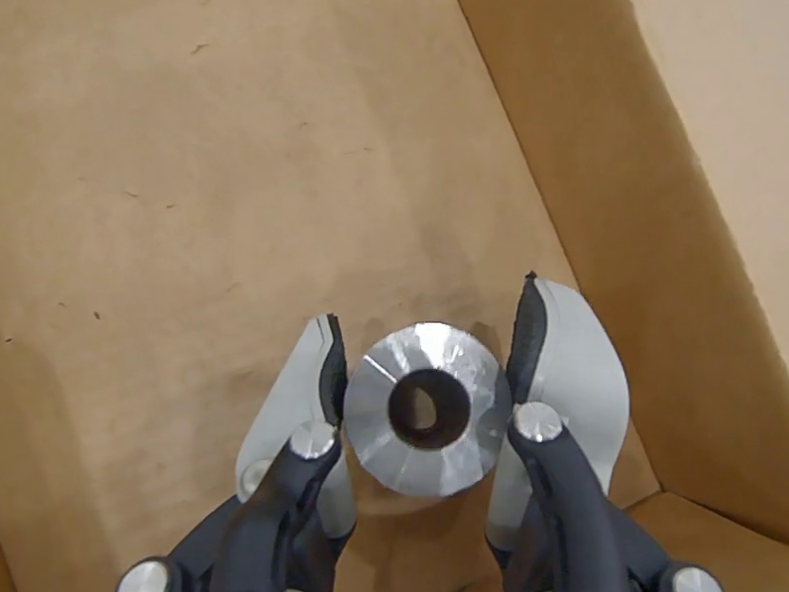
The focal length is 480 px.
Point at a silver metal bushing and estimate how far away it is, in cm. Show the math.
Position in the image: (378, 432)
Edges: (411, 497), (439, 322)
Size in the image = √((439 - 411)² + (497 - 322)²) = 177 px
True size ≈ 3.9 cm
Depth = focal length × true size / size in the image = 480 × 3.9 / 177 = 10.6 cm
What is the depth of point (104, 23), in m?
0.160
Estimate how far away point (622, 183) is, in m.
0.125
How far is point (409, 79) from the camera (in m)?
0.167
